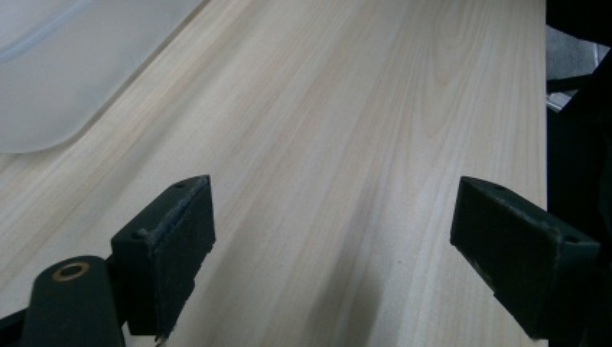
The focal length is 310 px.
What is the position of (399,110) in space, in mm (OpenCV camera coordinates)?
(51, -35, 171)

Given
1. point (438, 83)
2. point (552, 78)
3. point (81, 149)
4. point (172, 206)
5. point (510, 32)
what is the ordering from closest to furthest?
1. point (172, 206)
2. point (81, 149)
3. point (438, 83)
4. point (510, 32)
5. point (552, 78)

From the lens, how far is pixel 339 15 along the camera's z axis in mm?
201

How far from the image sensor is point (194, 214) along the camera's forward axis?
78 mm

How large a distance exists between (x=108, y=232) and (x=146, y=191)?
0.064 feet

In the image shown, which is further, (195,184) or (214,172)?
(214,172)

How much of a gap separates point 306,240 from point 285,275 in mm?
16

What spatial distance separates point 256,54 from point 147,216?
0.127m

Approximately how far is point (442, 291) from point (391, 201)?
0.139 feet

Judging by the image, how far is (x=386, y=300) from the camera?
0.123 m

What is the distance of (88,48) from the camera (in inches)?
4.20

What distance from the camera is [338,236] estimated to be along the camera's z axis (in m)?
0.131

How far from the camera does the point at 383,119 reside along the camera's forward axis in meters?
0.166

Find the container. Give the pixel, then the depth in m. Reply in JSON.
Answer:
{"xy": [65, 65], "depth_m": 0.101}

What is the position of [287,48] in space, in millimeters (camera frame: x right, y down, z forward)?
(-10, -71, 178)

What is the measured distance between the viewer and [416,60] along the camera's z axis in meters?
0.194

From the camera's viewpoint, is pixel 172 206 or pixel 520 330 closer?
pixel 172 206

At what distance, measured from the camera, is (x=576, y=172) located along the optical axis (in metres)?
0.269
